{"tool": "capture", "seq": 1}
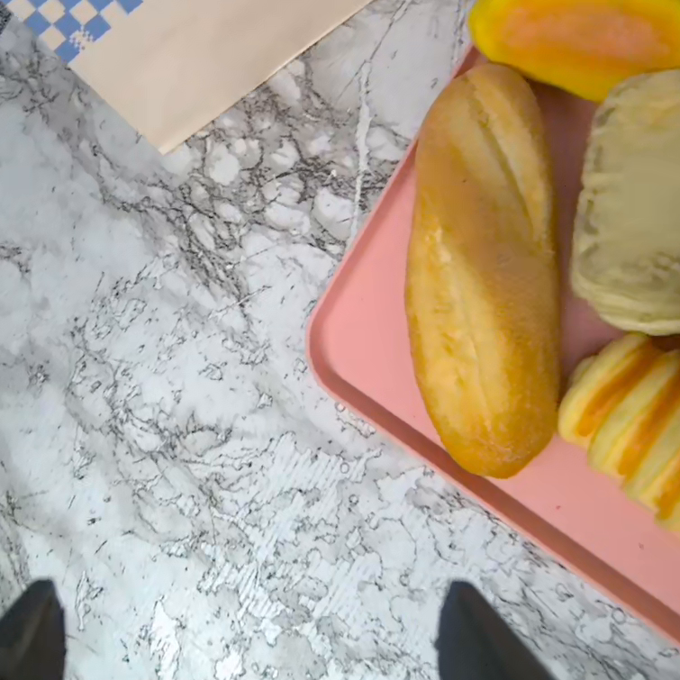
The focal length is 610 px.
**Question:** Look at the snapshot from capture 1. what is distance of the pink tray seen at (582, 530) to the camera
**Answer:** 27.8 cm

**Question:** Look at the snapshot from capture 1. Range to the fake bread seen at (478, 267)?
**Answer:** 27.6 cm

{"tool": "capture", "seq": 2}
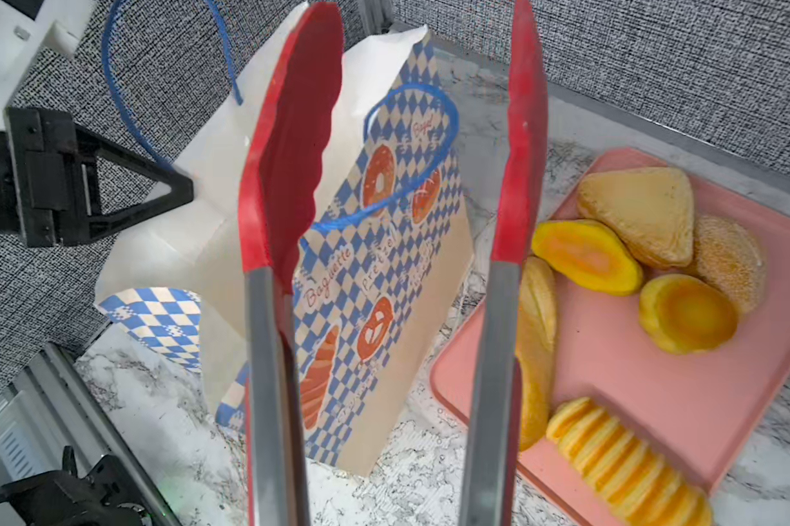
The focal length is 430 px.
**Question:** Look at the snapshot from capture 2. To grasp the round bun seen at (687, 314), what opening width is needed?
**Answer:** 9.2 cm

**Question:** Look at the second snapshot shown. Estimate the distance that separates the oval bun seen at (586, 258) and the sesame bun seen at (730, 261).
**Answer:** 12.7 cm

